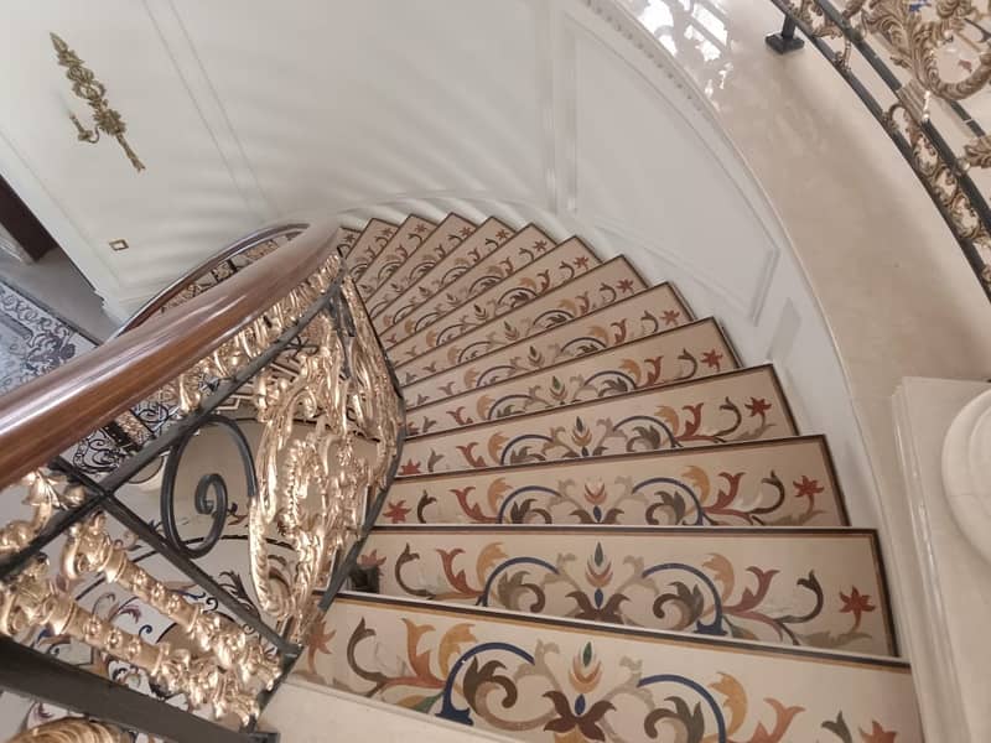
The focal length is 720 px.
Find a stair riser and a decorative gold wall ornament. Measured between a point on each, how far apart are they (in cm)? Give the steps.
Stair riser: at (654, 578), depth ~ 141.1 cm
Decorative gold wall ornament: at (94, 102), depth ~ 352.5 cm
Gap across the image ~ 285.4 cm
Depth gap = 352.5 - 141.1 = 211.4 cm
Straight-line distance = sqrt(gap across the image**2 + depth gap**2) = sqrt(285.4**2 + 211.4**2) = 355.2 cm
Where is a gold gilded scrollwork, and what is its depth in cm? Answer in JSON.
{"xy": [318, 457], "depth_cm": 145.2}
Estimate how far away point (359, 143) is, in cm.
372.1
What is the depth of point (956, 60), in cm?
143.3
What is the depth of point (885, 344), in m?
1.406
